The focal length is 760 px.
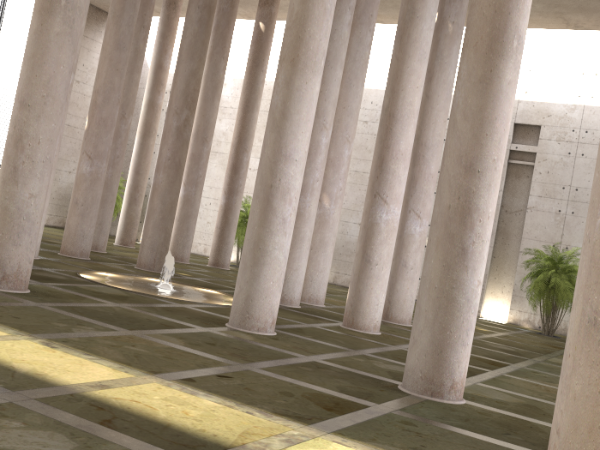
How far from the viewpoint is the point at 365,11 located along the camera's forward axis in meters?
20.2

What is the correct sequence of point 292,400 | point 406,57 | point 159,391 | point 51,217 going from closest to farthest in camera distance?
point 159,391 < point 292,400 < point 406,57 < point 51,217

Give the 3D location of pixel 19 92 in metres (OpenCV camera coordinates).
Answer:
(-4.52, -2.14, 12.04)

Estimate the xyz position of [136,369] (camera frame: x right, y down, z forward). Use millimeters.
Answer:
(-1748, 1547, 8156)

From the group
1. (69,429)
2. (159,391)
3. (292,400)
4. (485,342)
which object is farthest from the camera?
(485,342)

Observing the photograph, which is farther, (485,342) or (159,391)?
(485,342)

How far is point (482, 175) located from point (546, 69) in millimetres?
20267

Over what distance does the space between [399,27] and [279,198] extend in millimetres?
5745

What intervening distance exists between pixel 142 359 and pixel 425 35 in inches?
404

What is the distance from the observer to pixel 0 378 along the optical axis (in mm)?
6721

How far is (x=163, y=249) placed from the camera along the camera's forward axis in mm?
20978

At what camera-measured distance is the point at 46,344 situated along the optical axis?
857cm

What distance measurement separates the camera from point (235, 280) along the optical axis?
23400 mm

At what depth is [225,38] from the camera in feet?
88.5

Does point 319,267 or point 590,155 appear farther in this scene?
point 590,155

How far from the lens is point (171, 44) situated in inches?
1195

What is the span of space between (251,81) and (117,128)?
5.87 meters

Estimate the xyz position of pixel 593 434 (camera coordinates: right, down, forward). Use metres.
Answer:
(2.41, 1.72, 6.40)

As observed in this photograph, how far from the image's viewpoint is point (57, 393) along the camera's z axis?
6592mm

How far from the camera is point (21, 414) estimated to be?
5812 mm

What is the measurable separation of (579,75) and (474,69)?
19.7m

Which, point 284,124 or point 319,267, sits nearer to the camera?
point 284,124

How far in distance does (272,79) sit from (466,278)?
25.0m
